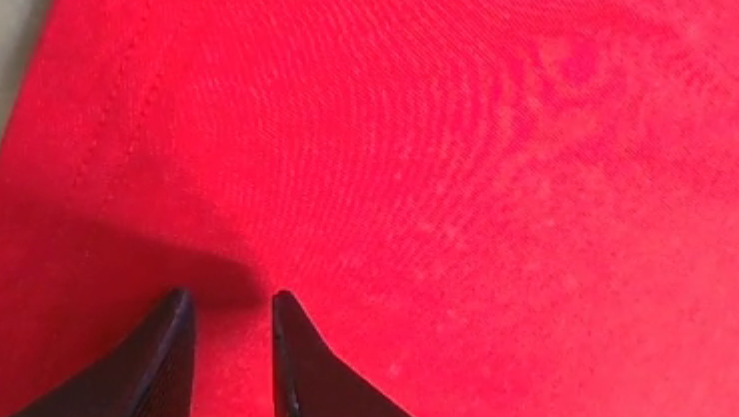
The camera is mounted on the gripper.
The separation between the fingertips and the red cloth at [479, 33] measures 7.1 centimeters.
